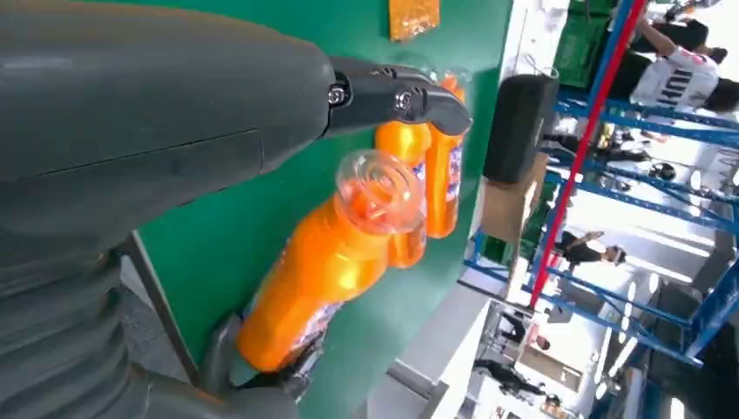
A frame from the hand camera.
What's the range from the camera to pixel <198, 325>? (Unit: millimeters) Pixel <198, 325> sits about 335 millimeters away.
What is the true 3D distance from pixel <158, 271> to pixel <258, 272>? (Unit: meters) Best guess: 0.106 meters.
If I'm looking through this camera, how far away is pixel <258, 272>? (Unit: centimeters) That's 38.2 centimeters.
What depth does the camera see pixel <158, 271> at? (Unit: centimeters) I'd say 29.0 centimeters.
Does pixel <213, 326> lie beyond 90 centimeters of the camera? No.
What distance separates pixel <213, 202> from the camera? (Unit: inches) 12.5 inches or so.
